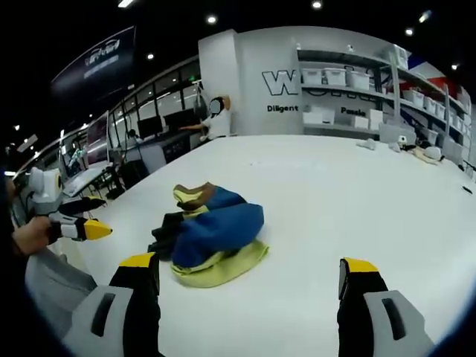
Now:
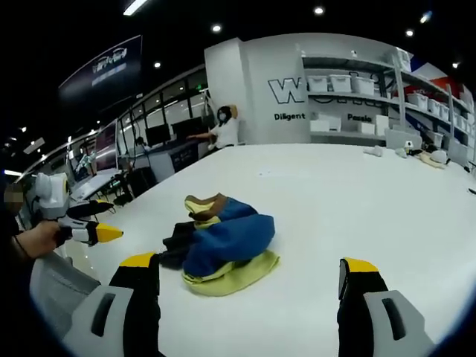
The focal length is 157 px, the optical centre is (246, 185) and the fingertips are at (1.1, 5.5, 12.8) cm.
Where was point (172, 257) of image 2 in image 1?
[161, 248]
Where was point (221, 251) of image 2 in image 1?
[209, 241]
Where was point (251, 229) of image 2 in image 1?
[239, 218]
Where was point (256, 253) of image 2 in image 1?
[245, 243]
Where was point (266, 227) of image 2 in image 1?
[255, 217]
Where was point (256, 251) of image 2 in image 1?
[245, 240]
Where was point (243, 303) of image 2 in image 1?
[232, 295]
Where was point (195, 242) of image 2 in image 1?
[183, 231]
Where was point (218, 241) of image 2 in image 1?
[206, 231]
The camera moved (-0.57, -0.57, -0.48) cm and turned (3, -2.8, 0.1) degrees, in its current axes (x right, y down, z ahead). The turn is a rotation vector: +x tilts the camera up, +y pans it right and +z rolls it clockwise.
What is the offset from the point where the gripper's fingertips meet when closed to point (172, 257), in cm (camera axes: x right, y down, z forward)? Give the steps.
In image 1: (161, 248)
Lens distortion: too large to triangulate
Depth by eye ≈ 24.2 cm
Right of the camera ≈ -13.5 cm
Down from the camera ≈ 13.1 cm
From the fingertips = (right, down, depth) - fingertips = (-13.5, 13.1, 24.2) - (1.1, 5.5, 12.8) = (-14.6, 7.6, 11.4) cm
Between the fingers? no
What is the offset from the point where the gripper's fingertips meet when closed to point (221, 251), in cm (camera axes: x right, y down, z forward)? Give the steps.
In image 1: (209, 241)
Lens distortion: small
Corrected for the turn = (209, 241) rotated by (-3, 2.8, -0.1) degrees = (216, 250)
Parallax in x = 216 - 221 = -5 px, too small to triangulate
Depth by eye ≈ 19.6 cm
Right of the camera ≈ -3.4 cm
Down from the camera ≈ 8.8 cm
From the fingertips = (right, down, depth) - fingertips = (-3.4, 8.8, 19.6) - (1.1, 5.5, 12.8) = (-4.5, 3.3, 6.8) cm
Between the fingers? no
